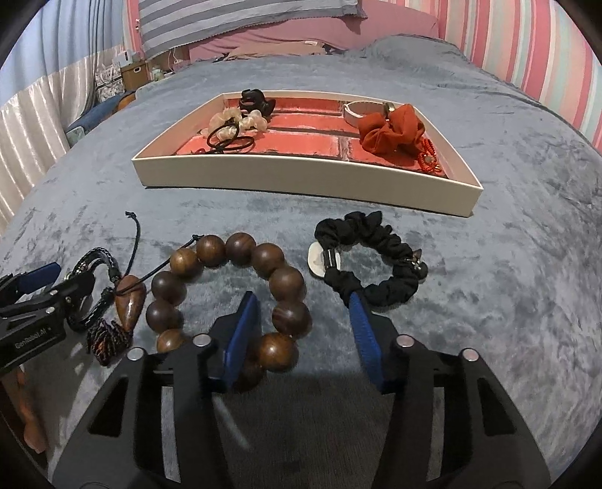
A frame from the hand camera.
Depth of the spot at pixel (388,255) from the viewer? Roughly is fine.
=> approx. 14 centimeters
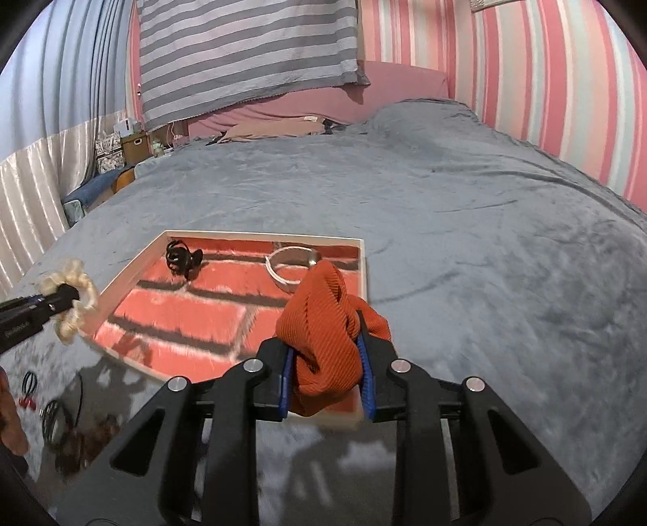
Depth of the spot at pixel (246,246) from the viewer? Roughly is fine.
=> approx. 37 centimeters
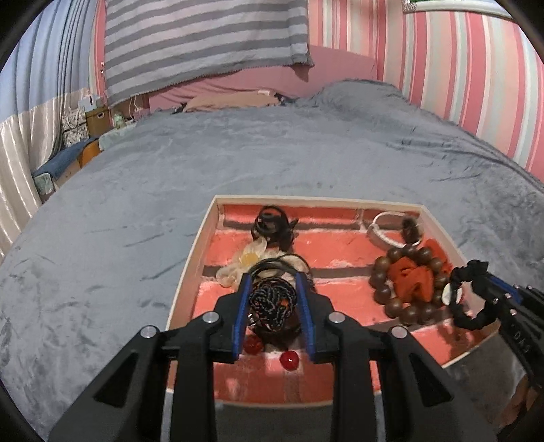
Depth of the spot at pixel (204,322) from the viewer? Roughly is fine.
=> approx. 7 centimeters
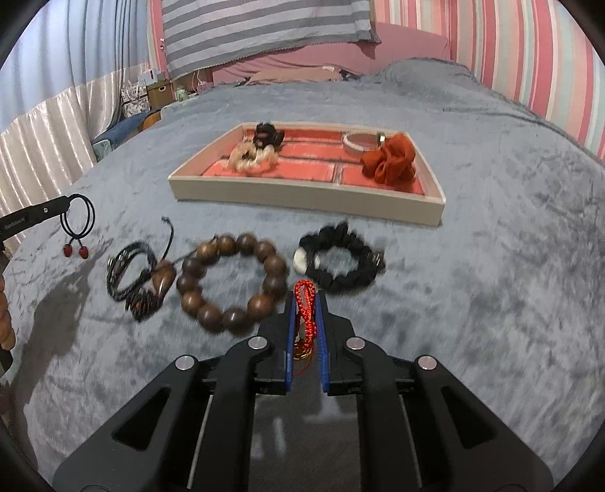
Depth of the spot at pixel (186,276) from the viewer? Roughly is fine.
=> approx. 17 centimeters
